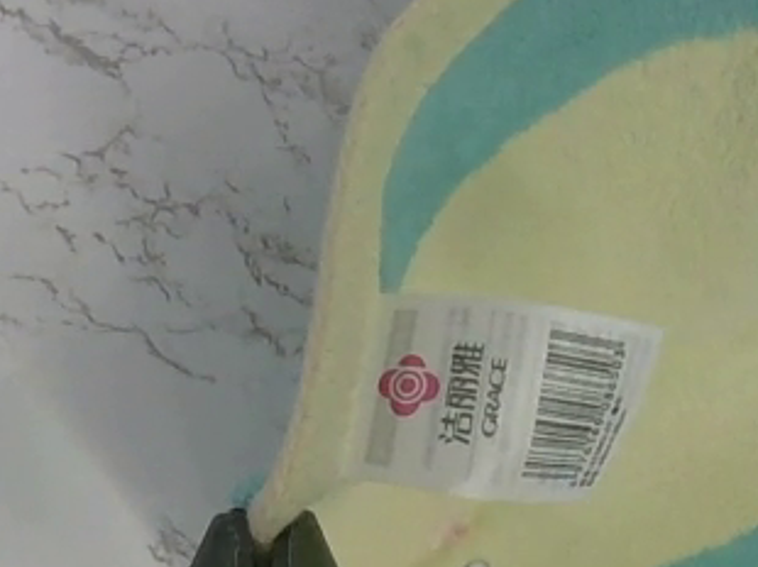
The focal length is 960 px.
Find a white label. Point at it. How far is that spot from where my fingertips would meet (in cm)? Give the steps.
Where the fingertips would meet: pixel (267, 531), depth ≈ 14.9 cm
White label: pixel (504, 402), depth ≈ 14.1 cm
Forward = object depth − fingertip depth = 14.1 − 14.9 = -0.8 cm
Right of the fingertips ≈ 3.5 cm
Down from the fingertips ≈ -2.0 cm
Total distance = √(forward² + right² + down²) = √((-0.8)² + 3.5² + (-2.0)²) = 4.1 cm
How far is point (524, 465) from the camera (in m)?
0.142
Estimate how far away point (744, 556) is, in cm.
28.8
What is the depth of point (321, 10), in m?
0.290
